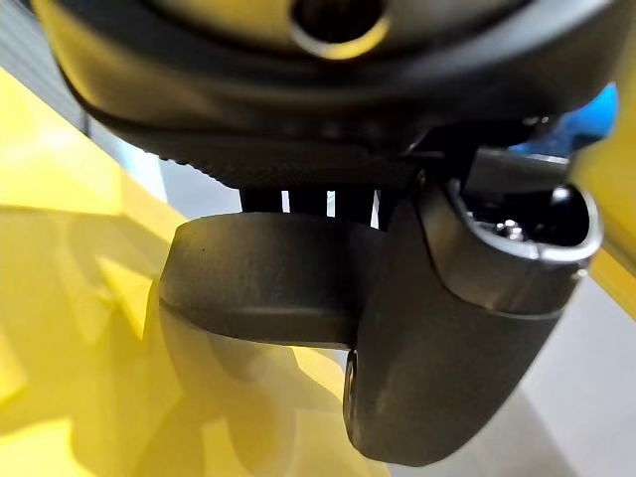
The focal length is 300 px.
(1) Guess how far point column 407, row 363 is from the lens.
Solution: 6.5 cm
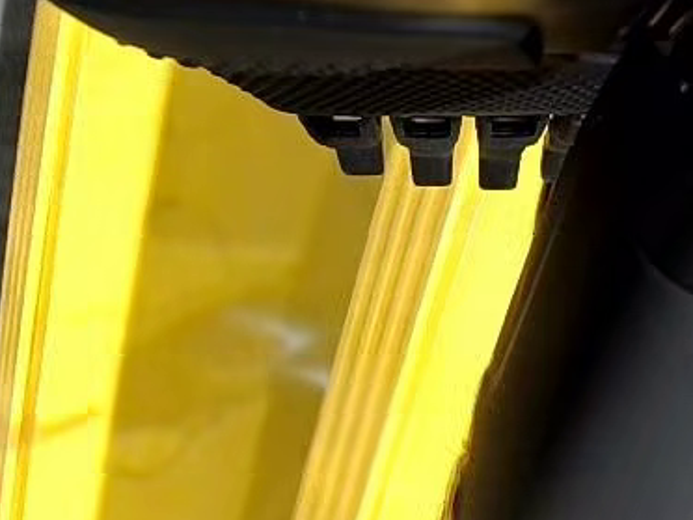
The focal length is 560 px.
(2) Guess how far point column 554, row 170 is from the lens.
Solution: 12.3 cm
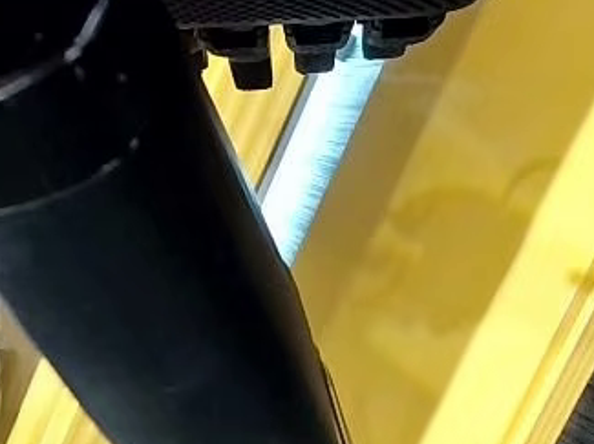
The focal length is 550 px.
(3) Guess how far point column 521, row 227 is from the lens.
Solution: 49.6 cm
